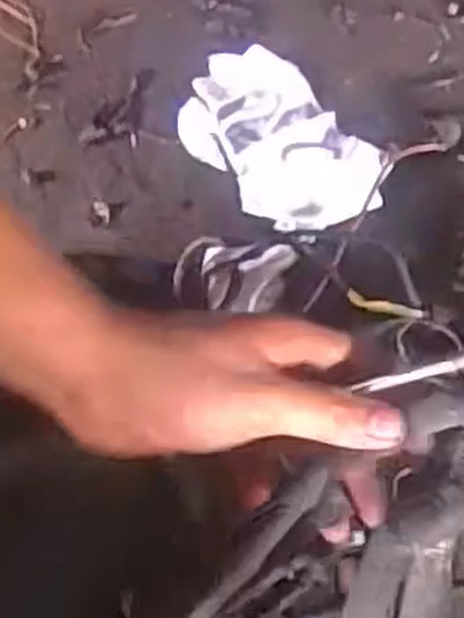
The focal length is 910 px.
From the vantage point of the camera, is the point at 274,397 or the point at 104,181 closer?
the point at 274,397

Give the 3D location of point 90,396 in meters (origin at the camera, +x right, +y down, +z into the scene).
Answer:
(-0.054, 0.033, 0.354)

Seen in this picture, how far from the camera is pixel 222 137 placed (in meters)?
0.894

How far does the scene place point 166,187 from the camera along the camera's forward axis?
0.887m

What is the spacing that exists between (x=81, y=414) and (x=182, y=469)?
1.271 ft

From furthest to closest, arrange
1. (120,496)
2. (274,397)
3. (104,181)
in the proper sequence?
1. (104,181)
2. (120,496)
3. (274,397)

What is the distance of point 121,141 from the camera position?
2.952 ft

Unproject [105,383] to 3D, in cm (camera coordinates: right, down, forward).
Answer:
(-4.8, 2.8, 35.0)

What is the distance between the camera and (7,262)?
0.349 meters

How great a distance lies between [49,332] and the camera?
1.139 ft

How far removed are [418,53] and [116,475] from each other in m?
0.535

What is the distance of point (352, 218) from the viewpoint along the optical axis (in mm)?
861

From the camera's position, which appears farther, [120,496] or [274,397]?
[120,496]

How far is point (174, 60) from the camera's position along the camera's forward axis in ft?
3.069

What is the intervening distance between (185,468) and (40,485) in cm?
12.0

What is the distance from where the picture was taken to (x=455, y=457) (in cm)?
38.6

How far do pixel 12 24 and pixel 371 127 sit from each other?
1.297 feet

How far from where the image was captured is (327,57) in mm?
942

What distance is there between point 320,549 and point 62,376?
394mm

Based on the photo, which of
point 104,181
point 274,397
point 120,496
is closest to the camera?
point 274,397

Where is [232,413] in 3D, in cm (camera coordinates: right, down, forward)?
(0.1, 4.0, 35.1)

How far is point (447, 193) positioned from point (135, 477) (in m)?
0.389
